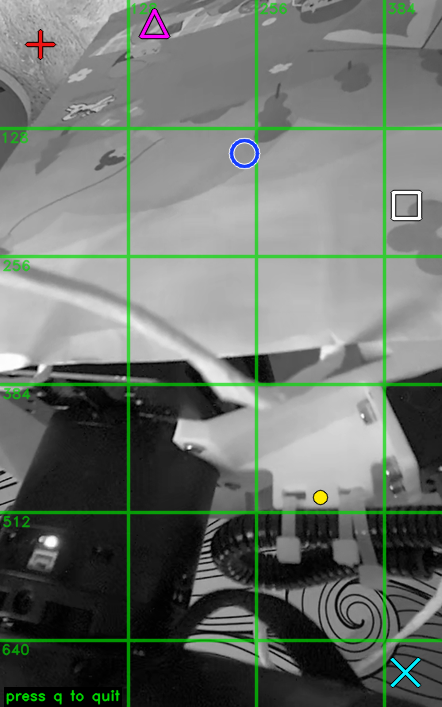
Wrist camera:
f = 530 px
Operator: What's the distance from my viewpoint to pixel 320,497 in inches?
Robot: 6.5 inches
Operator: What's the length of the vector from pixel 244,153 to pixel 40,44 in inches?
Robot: 10.7 inches
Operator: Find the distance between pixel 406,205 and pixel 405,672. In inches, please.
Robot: 31.7 inches
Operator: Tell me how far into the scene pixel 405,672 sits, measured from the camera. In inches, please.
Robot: 30.5 inches
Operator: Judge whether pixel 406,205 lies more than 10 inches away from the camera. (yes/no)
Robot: No
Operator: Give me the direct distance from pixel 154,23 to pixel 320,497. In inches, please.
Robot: 9.6 inches
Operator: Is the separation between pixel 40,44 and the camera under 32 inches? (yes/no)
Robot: Yes
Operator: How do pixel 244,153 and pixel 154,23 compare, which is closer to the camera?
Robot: Pixel 244,153
